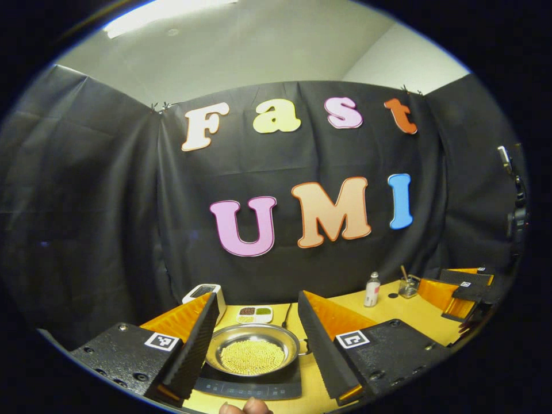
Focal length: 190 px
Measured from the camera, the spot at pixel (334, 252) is 0.76m away.
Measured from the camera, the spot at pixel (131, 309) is 0.50m away.
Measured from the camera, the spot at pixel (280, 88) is 0.87m away.
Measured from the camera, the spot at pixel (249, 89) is 0.90m away.
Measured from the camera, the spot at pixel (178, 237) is 0.80m away.
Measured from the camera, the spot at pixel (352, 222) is 0.76m away.
